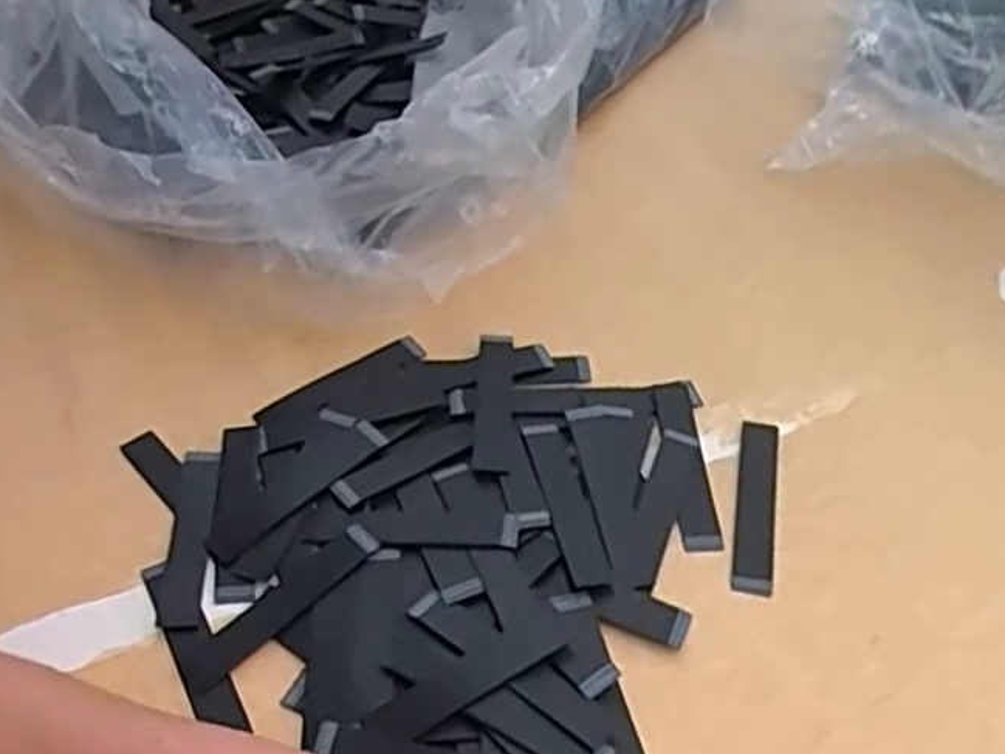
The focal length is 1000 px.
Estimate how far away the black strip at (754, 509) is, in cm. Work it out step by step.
Endpoints: (761, 422), (751, 595)
Physical size ≈ 7.8 cm
Apparent size = √((761 − 751)² + (595 − 422)²) = 173 px
Depth = focal length × physical size ÷ apparent size = 1000 × 7.8 ÷ 173 = 45.1 cm
